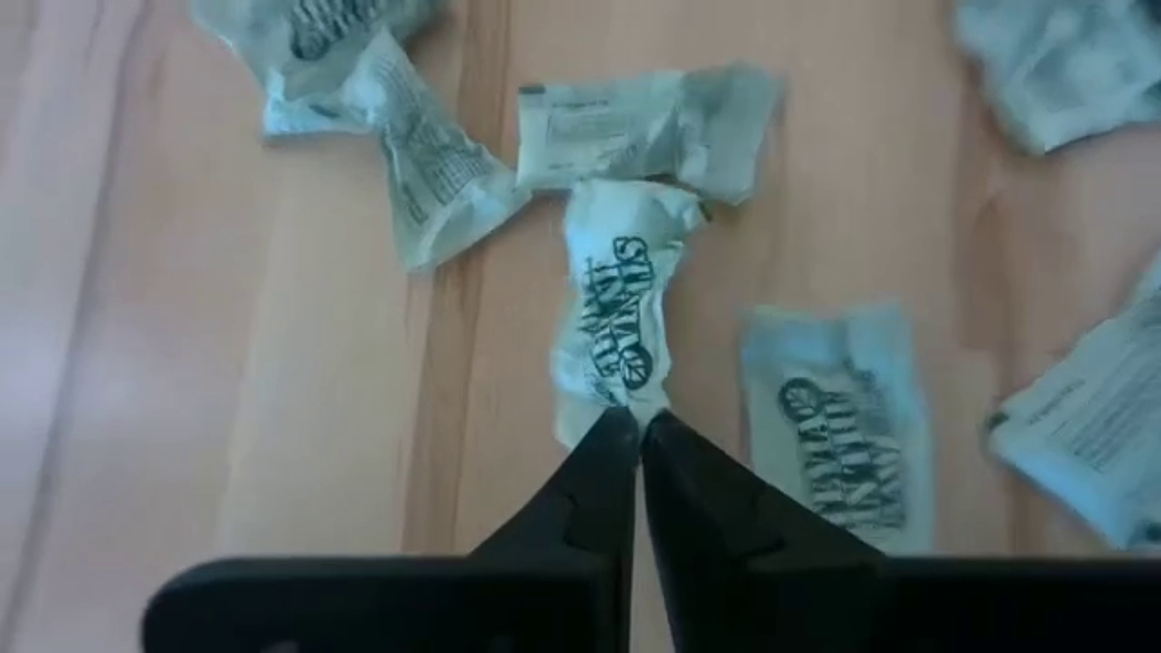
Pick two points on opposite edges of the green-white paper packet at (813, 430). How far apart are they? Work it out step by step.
Physical span ≈ 3.1 cm
Edge pixels: (751, 432), (928, 429)
Span in pixels = √((928 − 751)² + (432 − 429)²) = 177 px
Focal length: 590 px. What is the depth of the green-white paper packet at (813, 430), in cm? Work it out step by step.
Depth = focal length × physical span ÷ span in pixels = 590 × 3.1 ÷ 177 = 10.3 cm
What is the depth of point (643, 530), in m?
0.110
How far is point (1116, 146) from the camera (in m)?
0.114
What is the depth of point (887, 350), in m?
0.106
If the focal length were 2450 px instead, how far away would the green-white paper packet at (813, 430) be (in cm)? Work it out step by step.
Depth = focal length × physical span ÷ span in pixels = 2450 × 3.1 ÷ 177 = 42.9 cm
